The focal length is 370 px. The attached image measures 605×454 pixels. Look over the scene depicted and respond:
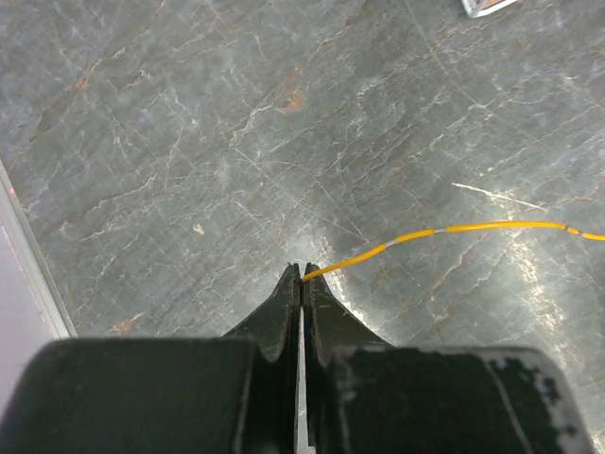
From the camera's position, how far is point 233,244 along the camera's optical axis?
0.301 m

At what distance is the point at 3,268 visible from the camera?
1.108ft

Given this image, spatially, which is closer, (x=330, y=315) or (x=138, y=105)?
(x=330, y=315)

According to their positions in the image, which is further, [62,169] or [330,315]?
[62,169]

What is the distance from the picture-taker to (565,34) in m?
0.250

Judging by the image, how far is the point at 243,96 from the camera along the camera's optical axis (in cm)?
28.8

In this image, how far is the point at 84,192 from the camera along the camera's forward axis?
31.7cm

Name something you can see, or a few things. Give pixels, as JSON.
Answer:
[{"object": "yellow wire", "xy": [473, 227]}]

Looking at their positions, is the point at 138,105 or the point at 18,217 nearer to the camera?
the point at 138,105

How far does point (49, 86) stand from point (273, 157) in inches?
8.08

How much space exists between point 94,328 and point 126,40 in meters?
0.248

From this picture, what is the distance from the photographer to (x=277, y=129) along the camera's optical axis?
0.938 ft

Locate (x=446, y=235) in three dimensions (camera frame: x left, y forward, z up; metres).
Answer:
(-0.103, 0.275, -0.006)

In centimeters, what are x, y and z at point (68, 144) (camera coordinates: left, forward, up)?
(20.6, 31.5, 7.2)

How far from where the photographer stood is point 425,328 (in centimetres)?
28.4

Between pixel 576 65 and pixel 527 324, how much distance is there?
18.5cm

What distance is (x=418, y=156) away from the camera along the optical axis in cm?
27.2

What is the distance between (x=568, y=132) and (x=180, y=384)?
1.003 feet
